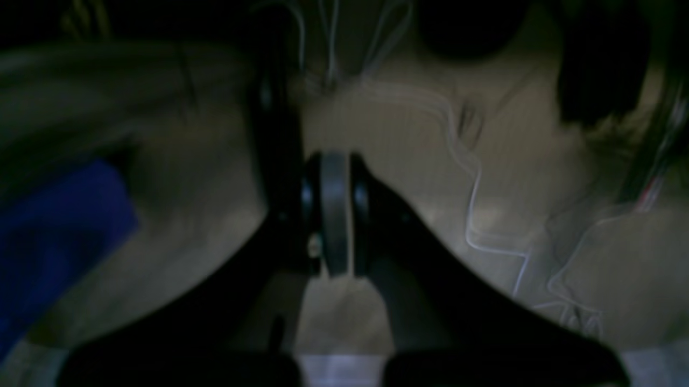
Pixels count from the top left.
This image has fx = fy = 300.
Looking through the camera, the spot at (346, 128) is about 16.8 cm away.
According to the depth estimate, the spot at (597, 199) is 19.3 cm from the camera.
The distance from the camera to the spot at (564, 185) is 18.7 cm.
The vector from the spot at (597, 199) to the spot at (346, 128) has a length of 17.3 cm.
